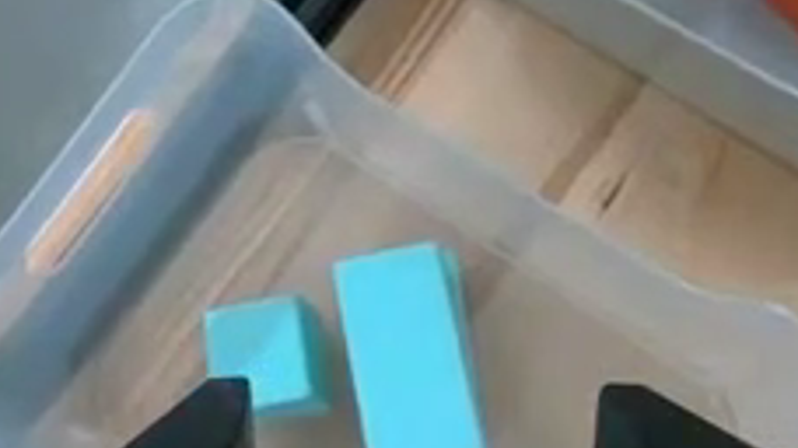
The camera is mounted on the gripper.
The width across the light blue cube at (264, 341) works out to 33 millimeters.
